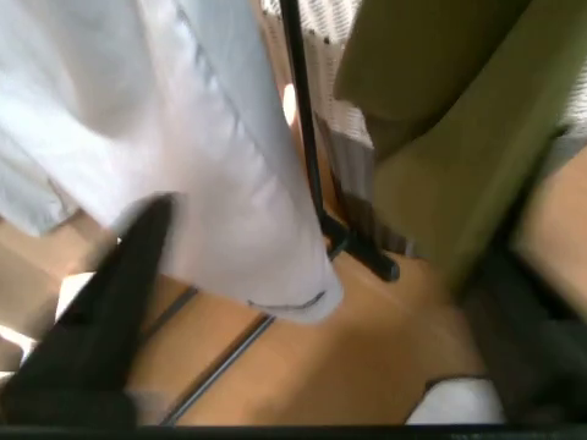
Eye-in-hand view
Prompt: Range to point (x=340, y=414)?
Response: 688 millimeters or so.

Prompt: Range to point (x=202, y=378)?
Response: 704 millimeters or so.

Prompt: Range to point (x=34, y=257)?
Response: 639 millimeters or so.

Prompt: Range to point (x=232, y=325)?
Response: 748 millimeters or so.

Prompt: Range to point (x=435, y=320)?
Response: 772 millimeters or so.

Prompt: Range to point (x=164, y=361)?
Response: 720 millimeters or so.

